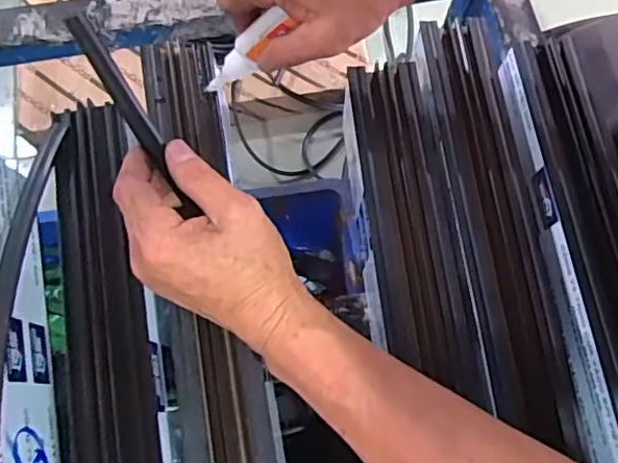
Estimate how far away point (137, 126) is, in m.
0.374
